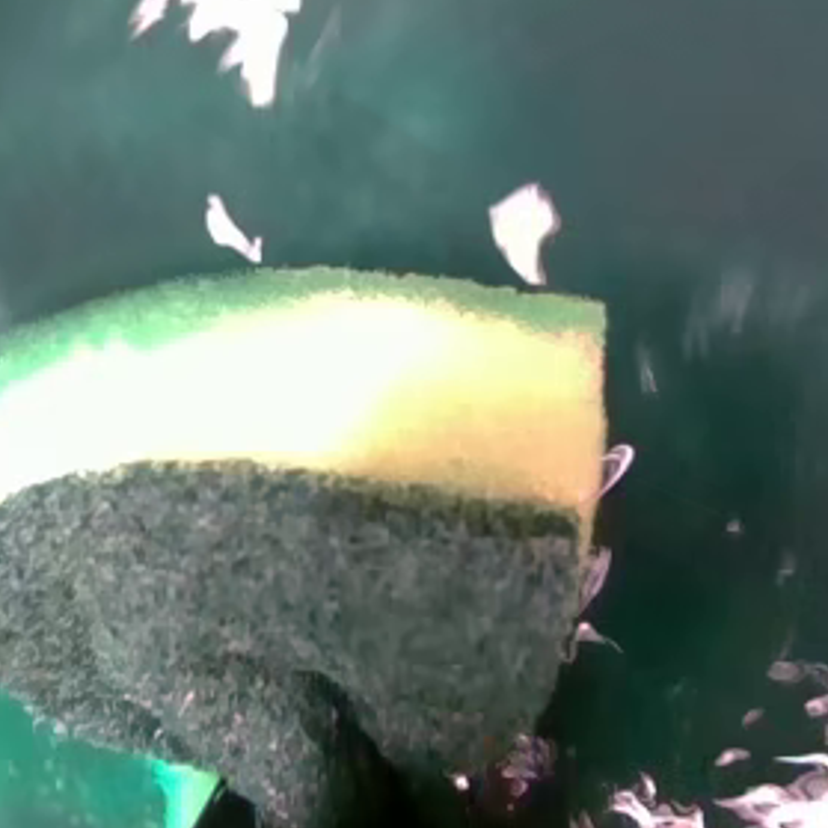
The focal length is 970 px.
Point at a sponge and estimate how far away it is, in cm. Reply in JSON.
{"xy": [280, 500], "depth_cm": 7.2}
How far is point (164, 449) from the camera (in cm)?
7.4
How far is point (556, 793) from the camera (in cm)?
9.9
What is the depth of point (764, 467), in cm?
9.0
